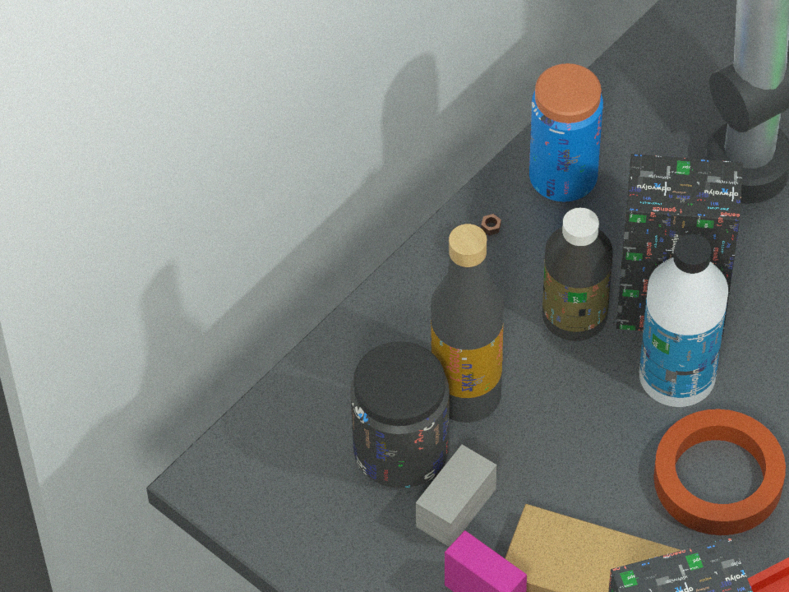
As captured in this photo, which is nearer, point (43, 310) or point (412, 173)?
point (43, 310)

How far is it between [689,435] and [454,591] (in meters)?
0.24

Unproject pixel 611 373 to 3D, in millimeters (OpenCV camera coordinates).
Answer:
(187, 67, 2486)

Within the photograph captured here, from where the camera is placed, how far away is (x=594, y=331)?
8.209 feet

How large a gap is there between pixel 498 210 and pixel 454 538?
0.34 m

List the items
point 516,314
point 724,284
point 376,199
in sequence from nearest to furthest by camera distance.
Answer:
point 724,284, point 516,314, point 376,199

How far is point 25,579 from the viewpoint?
3.29 metres

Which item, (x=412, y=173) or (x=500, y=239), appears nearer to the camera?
(x=500, y=239)

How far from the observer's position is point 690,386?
2.44m

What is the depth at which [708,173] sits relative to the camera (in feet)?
7.82

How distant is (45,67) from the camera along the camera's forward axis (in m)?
2.21

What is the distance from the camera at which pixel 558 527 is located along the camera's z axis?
7.808ft

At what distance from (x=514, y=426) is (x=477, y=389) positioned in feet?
0.20

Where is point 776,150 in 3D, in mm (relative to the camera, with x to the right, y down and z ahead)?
(341, -130, 2572)

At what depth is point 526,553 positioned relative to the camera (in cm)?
236.7

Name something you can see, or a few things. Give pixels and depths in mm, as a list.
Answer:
- bottle (577, 277): 2425 mm

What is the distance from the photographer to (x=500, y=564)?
2318 millimetres

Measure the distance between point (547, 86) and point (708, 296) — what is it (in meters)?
0.26
